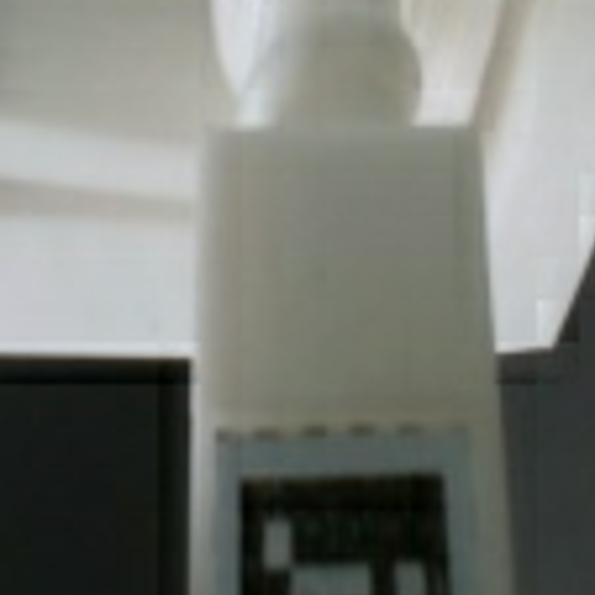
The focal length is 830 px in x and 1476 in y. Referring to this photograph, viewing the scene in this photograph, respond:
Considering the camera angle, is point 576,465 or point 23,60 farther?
point 576,465

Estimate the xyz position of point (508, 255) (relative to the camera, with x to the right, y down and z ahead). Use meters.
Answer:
(0.039, -0.004, 0.152)

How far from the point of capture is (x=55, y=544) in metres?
0.227

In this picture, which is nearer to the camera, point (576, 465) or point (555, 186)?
point (555, 186)

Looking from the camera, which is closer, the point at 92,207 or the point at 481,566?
the point at 481,566

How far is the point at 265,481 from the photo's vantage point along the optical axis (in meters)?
0.074

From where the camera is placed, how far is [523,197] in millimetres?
146

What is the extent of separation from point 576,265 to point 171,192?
0.074 m

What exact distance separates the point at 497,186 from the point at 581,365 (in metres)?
0.077

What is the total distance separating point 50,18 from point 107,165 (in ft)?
0.050

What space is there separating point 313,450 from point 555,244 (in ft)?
0.293

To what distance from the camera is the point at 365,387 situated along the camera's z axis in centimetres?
7.5

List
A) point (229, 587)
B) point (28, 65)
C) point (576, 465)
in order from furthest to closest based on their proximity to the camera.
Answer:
point (576, 465) > point (28, 65) > point (229, 587)

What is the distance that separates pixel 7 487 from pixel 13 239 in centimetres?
9.3

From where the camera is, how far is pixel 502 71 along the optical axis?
13.4 centimetres

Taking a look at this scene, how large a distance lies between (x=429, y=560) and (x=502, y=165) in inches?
3.09

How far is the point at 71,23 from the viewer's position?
5.05 inches

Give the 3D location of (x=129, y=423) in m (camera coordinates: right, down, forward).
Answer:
(-0.042, 0.018, 0.205)

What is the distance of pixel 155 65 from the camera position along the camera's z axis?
0.129 m

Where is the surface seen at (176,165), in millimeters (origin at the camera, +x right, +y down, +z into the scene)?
(-19, -11, 129)

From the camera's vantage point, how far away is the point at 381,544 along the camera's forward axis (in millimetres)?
73

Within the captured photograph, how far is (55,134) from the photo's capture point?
0.407ft

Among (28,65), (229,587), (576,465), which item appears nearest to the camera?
(229,587)
